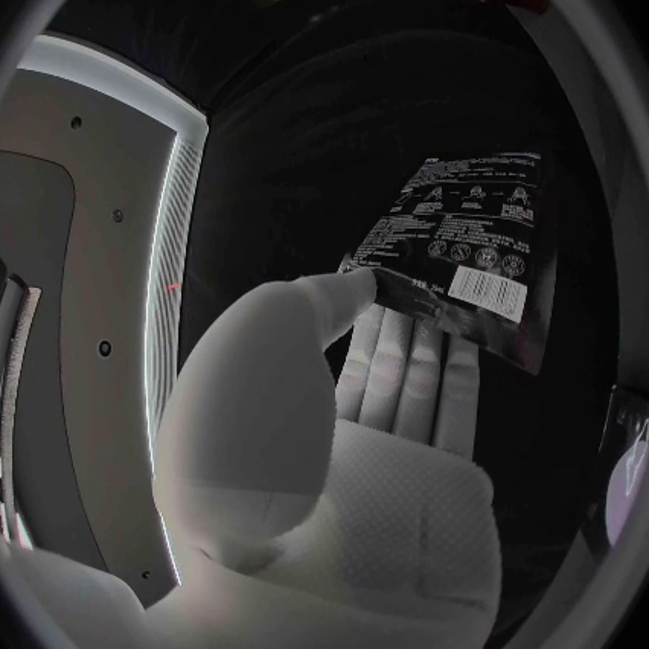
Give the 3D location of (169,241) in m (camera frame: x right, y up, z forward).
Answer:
(-1.001, 0.434, 1.061)

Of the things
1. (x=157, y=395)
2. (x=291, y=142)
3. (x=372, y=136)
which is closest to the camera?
(x=372, y=136)

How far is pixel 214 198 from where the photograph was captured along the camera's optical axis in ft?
3.290

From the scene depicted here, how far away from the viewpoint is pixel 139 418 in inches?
37.07

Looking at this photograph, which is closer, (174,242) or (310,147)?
(310,147)

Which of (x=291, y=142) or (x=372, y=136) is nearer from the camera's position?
(x=372, y=136)

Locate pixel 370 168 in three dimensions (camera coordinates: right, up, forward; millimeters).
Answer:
(149, 386, 560)

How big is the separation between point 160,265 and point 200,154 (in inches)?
28.51

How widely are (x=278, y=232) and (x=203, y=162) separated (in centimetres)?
101.2

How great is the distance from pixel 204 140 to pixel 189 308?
1031 millimetres

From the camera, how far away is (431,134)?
466 millimetres

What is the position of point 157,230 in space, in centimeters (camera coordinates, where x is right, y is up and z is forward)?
(-105.1, 47.7, 98.4)

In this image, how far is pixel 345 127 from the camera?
0.605 meters

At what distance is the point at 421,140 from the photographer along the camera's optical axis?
48.3 centimetres

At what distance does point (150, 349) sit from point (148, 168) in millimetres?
949

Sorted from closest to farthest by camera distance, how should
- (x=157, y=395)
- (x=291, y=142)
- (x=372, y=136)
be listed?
(x=372, y=136), (x=291, y=142), (x=157, y=395)

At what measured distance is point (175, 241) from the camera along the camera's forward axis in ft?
3.590

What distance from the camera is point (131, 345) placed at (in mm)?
911

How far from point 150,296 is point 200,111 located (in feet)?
3.811

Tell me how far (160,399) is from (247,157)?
4.333 feet

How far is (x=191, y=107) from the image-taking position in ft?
3.226

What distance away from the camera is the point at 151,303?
39.65 inches

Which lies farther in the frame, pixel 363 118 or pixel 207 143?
pixel 207 143
